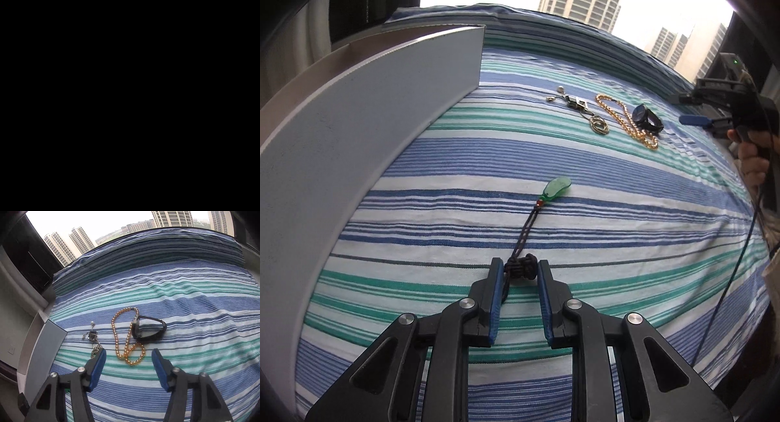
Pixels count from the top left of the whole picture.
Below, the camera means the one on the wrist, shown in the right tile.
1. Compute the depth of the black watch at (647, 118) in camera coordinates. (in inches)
10.4 in.
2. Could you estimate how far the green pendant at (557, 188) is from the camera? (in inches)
6.5 in.
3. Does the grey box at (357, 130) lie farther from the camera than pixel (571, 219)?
No.
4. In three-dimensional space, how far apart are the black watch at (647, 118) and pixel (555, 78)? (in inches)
7.5 in.
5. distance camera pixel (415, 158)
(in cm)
16.1 cm.
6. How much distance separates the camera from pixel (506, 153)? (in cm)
18.2 cm.
